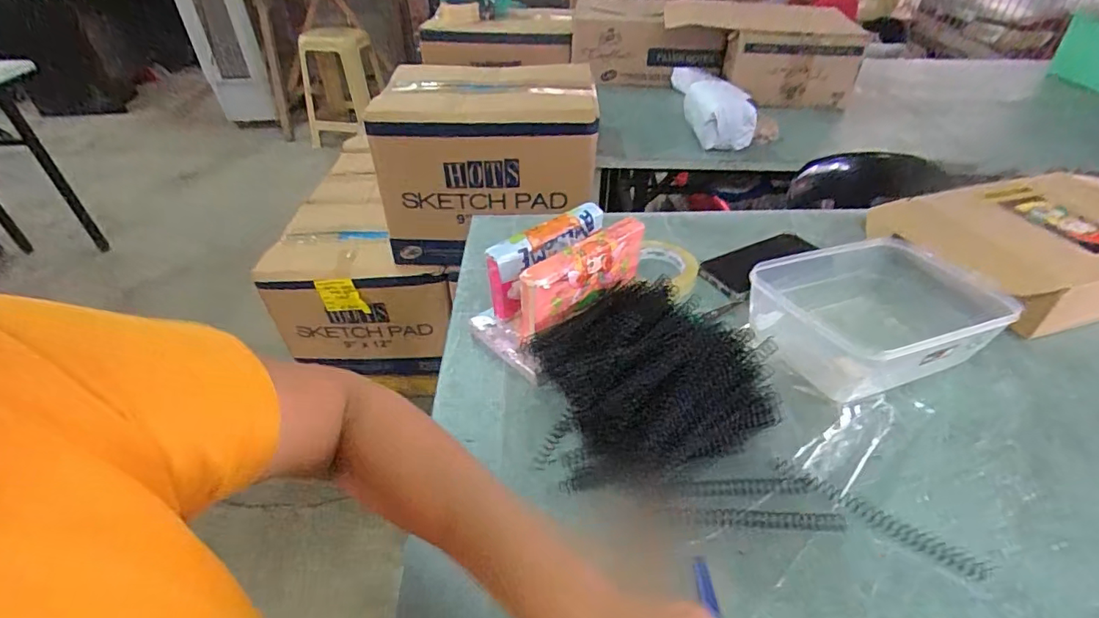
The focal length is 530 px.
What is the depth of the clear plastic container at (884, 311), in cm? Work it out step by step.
Edge pixels: (772, 358), (1021, 304)
True size ≈ 26.5 cm
Size in the image = sqrt((1021 - 772)^2 + (358 - 304)^2) = 255 px
Depth = focal length * true size / size in the image = 530 * 26.5 / 255 = 55.1 cm
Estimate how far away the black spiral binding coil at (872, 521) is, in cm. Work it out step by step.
Edge pixels: (775, 466), (987, 575)
True size ≈ 18.7 cm
Size in the image = sqrt((987 - 775)^2 + (575 - 466)^2) = 238 px
Depth = focal length * true size / size in the image = 530 * 18.7 / 238 = 41.6 cm
